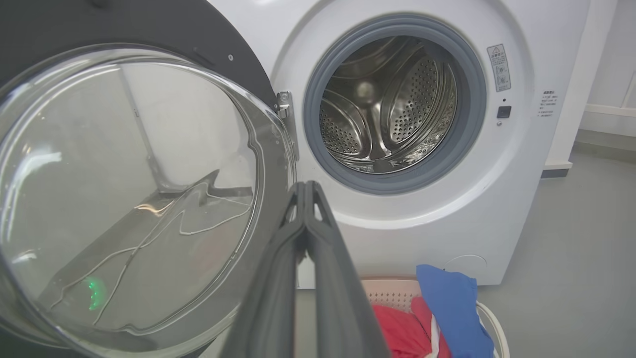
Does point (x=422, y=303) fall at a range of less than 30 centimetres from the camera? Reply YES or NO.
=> NO.
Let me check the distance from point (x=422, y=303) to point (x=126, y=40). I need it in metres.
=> 0.624 metres.
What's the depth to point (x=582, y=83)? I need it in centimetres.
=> 91.5 centimetres.
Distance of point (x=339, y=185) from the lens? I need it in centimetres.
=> 53.5 centimetres.
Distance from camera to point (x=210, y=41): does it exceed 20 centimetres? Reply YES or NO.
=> YES.
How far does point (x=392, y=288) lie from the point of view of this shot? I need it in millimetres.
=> 542 millimetres.
